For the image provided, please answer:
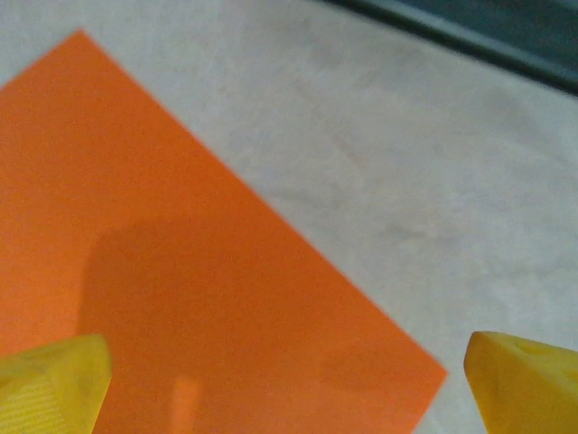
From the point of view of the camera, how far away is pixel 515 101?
168mm

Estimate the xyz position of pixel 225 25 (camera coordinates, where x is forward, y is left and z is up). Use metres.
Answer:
(0.140, 0.023, 0.077)

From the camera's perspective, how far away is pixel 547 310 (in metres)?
0.157

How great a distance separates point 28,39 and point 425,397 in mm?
198

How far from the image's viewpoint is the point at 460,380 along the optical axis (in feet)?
0.470

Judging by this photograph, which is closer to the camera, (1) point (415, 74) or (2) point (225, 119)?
(2) point (225, 119)

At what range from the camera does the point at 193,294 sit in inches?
4.90

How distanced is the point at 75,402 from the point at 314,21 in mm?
156

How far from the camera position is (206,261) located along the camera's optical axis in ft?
0.417

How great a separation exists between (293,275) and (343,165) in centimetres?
4.9

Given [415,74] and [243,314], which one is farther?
[415,74]

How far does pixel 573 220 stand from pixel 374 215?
0.104 m

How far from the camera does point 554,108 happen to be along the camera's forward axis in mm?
173

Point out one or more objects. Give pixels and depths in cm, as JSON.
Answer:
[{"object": "paper", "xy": [181, 272], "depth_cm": 12.5}]

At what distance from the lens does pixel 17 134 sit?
11.8cm

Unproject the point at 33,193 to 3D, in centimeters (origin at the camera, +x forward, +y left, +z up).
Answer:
(11.7, 8.3, 0.8)

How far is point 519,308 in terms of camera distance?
154mm
